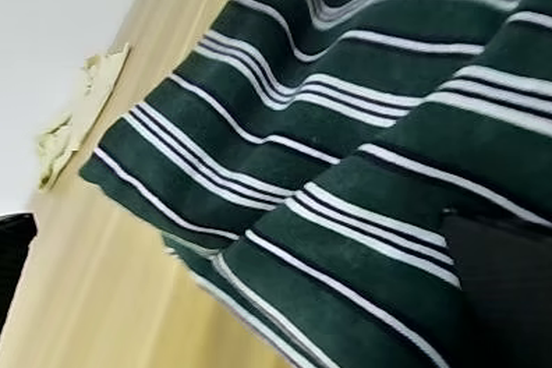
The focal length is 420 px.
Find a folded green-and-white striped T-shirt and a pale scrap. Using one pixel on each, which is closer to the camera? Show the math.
Folded green-and-white striped T-shirt: pixel (441, 48), depth ≈ 13.4 cm
Pale scrap: pixel (71, 124), depth ≈ 60.0 cm
Comparison: 13.4 < 60.0
Closer to the camera: folded green-and-white striped T-shirt
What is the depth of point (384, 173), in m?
0.108
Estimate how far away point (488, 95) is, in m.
0.100
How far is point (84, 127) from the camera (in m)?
0.551
